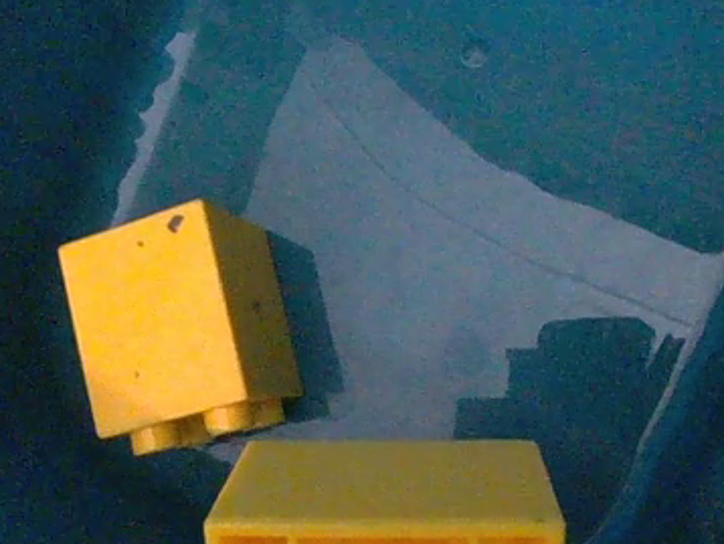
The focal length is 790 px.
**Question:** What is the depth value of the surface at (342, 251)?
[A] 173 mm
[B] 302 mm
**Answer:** [A] 173 mm

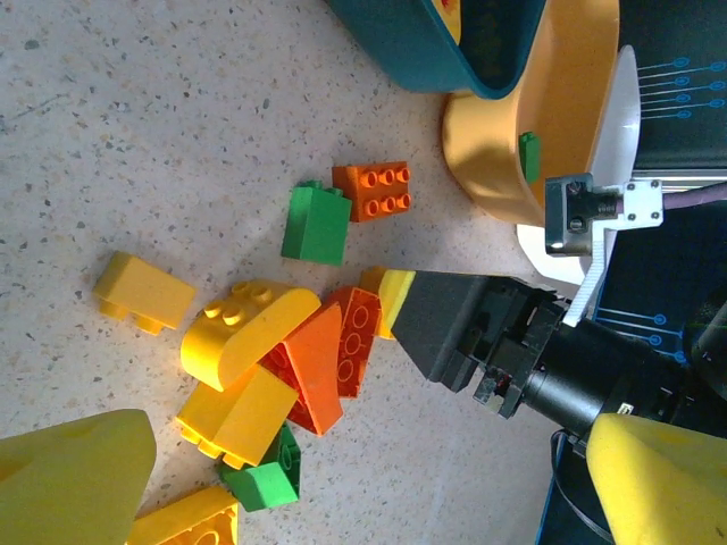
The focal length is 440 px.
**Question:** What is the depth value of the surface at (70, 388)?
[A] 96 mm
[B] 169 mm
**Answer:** [B] 169 mm

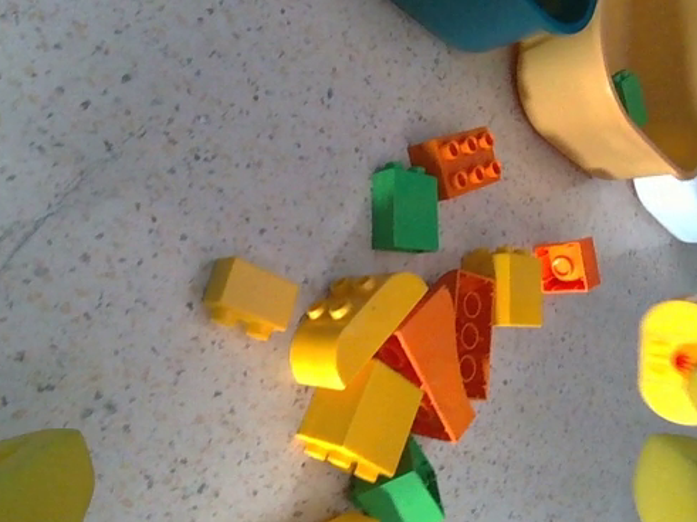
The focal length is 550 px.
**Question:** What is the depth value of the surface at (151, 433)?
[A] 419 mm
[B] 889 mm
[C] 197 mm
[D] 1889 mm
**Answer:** [C] 197 mm

